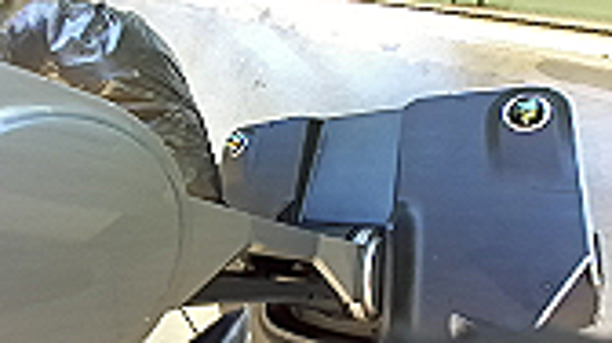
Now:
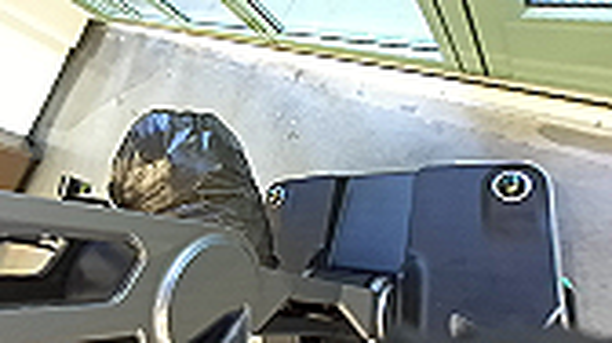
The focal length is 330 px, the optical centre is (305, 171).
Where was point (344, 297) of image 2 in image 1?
[321, 251]
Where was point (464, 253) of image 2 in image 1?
[467, 196]
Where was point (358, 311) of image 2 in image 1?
[339, 269]
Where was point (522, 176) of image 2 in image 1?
[541, 101]
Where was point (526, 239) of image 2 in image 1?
[545, 174]
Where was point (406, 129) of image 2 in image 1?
[387, 71]
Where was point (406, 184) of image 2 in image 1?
[392, 122]
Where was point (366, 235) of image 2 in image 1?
[345, 183]
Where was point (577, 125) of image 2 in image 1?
[582, 59]
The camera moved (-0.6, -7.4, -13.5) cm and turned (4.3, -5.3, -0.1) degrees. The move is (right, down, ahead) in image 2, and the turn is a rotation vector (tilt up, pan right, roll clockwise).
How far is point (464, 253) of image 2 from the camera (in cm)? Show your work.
In image 1: (467, 196)
Lens distortion: small
Corrected for the turn = (467, 196) rotated by (-4.3, 5.3, 0.1) degrees = (508, 223)
Parallax in x = 508 - 464 = 44 px
Pixels from centre = 508 - 305 = 203 px
Depth = (focal length * move right - pixels from centre * move ahead) / parallax = (330 * (-0.6) - 203 * (-13.5)) / 44 = (-198 - (-2740.5)) / 44 = 2542.5 / 44 = 57.8 cm
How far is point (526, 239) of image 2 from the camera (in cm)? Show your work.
In image 1: (545, 174)
Lens distortion: small
Corrected for the turn = (545, 174) rotated by (-4.3, 5.3, 0.1) degrees = (596, 201)
Parallax in x = 596 - 526 = 70 px
Pixels from centre = 596 - 305 = 291 px
Depth = (focal length * move right - pixels from centre * move ahead) / parallax = (330 * (-0.6) - 291 * (-13.5)) / 70 = (-198 - (-3928.5)) / 70 = 3730.5 / 70 = 53.3 cm
